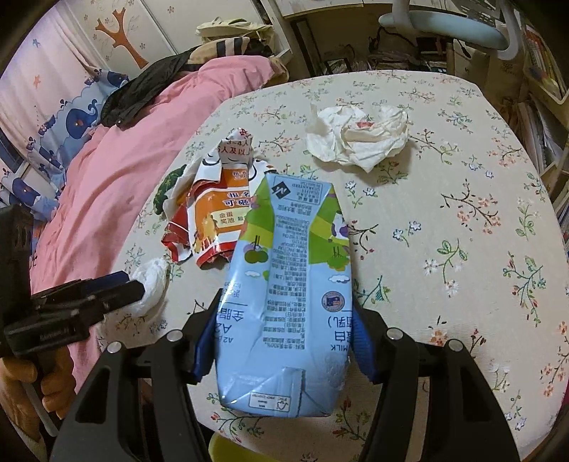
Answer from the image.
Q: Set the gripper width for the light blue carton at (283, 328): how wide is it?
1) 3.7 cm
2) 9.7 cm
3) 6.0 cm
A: 3
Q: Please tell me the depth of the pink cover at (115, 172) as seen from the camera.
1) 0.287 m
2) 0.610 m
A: 1
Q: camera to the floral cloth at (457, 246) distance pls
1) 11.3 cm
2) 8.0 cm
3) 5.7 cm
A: 1
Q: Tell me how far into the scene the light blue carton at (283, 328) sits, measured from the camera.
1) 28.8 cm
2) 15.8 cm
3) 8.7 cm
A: 3
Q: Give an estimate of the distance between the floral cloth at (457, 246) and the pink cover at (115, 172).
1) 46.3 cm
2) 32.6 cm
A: 1
